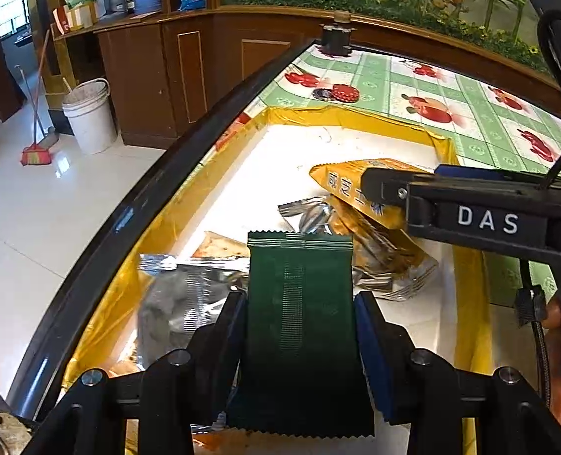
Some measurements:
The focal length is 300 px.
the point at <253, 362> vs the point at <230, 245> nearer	The point at <253, 362>
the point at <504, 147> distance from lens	13 in
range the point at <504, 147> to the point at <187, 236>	16 in
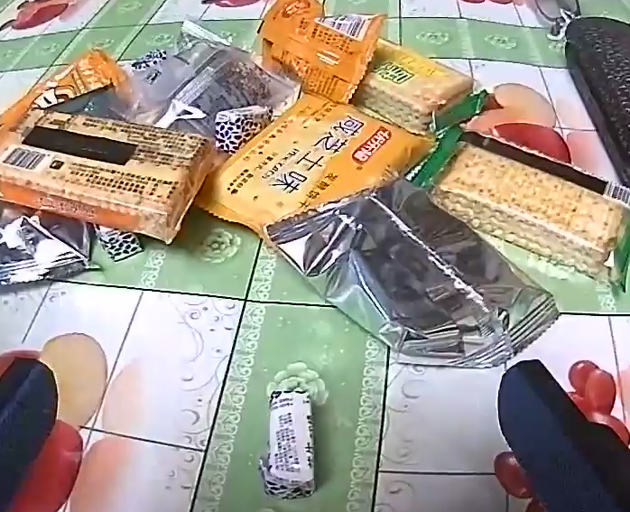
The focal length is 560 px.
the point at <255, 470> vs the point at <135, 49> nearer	The point at <255, 470>
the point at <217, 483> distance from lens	7 in
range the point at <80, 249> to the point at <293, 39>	6 in
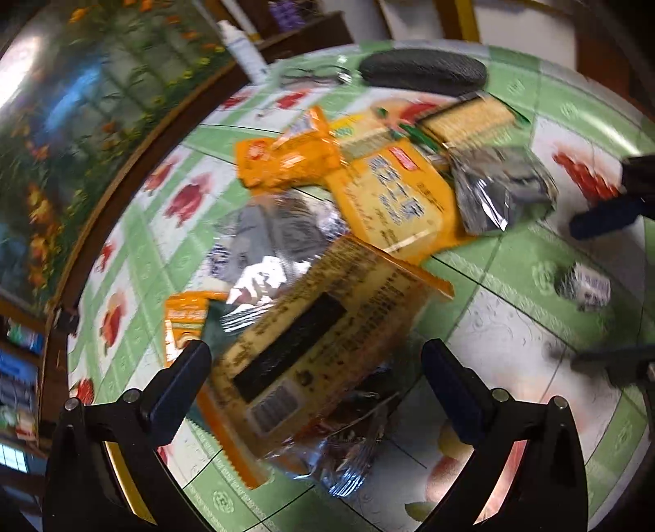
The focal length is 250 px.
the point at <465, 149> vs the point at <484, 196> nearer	The point at <484, 196>
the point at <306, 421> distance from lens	3 in
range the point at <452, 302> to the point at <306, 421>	4 in
